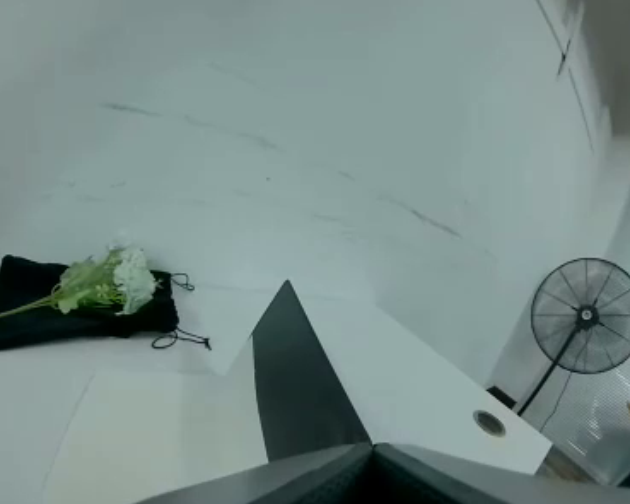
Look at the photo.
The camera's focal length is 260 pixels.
the depth at the surface at (429, 171)?
=> 703 millimeters.
Camera distance of the surface at (600, 216)?
=> 1301 millimeters.
Quick check: how far is the surface at (217, 231) from the surface at (142, 233)?
=> 144 millimeters.
What distance is the surface at (163, 156) from the camera at?
=> 456 millimeters.
Which of the surface at (470, 106) and the surface at (142, 233) is the camera farther from?
=> The surface at (470, 106).
Along the viewing direction, how far away is the surface at (217, 231)?
=> 537 millimeters.
